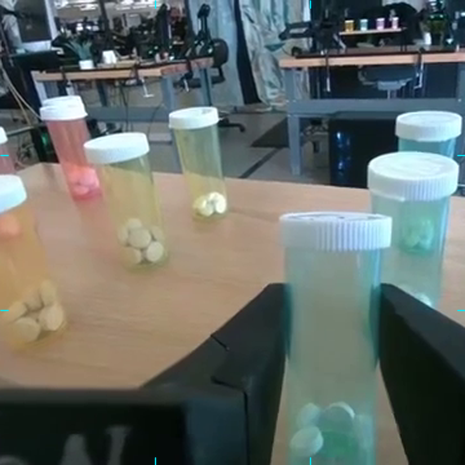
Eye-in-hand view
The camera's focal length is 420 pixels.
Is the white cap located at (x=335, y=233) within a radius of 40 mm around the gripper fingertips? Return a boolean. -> true
